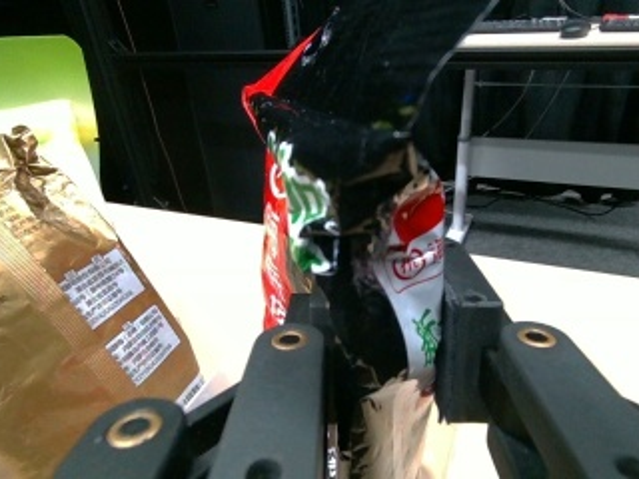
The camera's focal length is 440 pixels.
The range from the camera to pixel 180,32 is 1353 mm.
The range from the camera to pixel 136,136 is 1386 mm.
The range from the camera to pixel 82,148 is 239 mm.
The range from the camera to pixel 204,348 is 320 mm.
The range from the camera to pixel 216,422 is 66 mm.
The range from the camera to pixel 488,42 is 971 mm.
